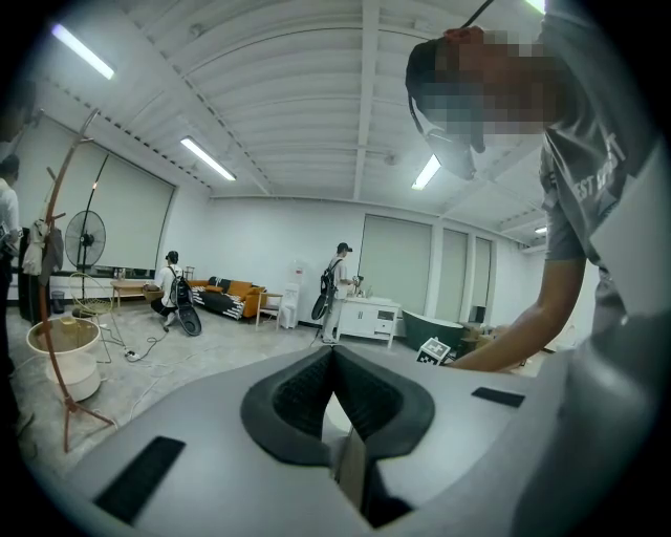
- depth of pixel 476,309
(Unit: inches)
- Maybe 119 inches.
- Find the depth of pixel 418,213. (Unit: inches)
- Roughly 124 inches.
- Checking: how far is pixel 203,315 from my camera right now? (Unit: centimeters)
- Around 239 centimeters.
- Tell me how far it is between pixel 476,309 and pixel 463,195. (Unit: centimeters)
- Somewhere around 274 centimeters.
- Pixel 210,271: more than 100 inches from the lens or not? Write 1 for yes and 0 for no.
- 1
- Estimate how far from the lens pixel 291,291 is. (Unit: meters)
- Looks like 2.88 meters.
